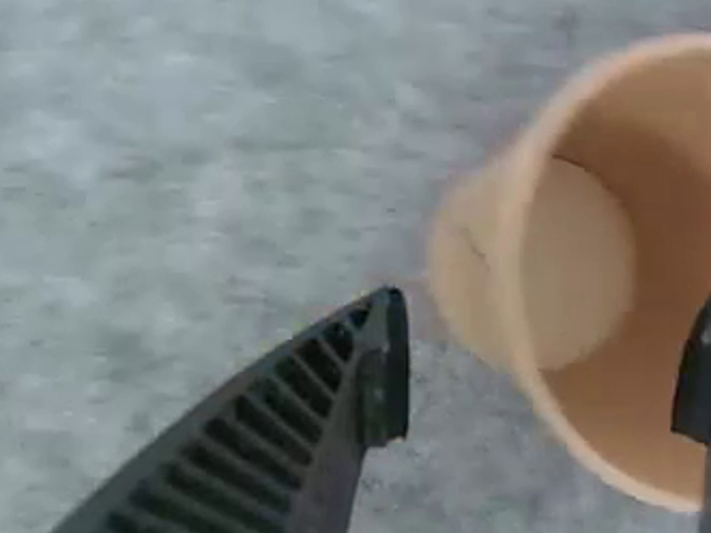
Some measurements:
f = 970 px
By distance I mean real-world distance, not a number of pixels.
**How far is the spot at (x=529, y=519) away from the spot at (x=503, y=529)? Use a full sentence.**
The segment joining the spot at (x=529, y=519) and the spot at (x=503, y=529) has a length of 0.7 cm.

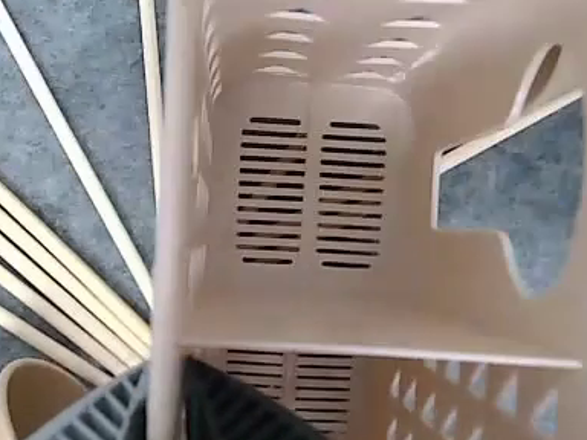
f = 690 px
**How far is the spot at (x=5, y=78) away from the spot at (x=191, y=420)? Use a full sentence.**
The segment joining the spot at (x=5, y=78) and the spot at (x=191, y=420) has a length of 16.7 cm.

